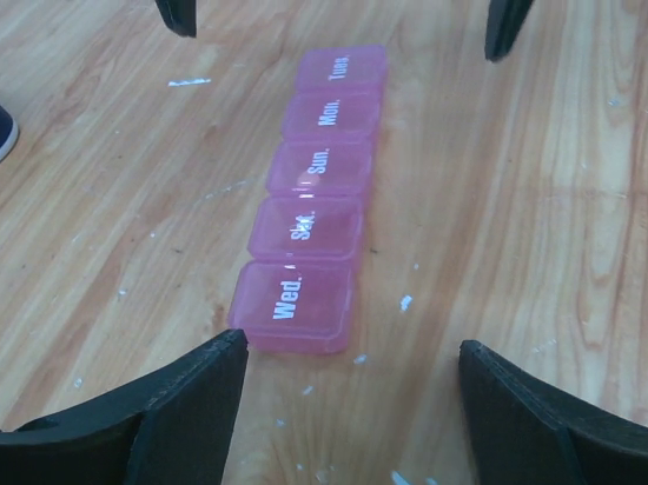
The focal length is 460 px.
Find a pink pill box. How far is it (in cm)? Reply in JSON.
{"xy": [291, 306], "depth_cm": 15.1}
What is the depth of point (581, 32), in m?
0.22
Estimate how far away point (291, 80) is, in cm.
24.0
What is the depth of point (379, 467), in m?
0.14
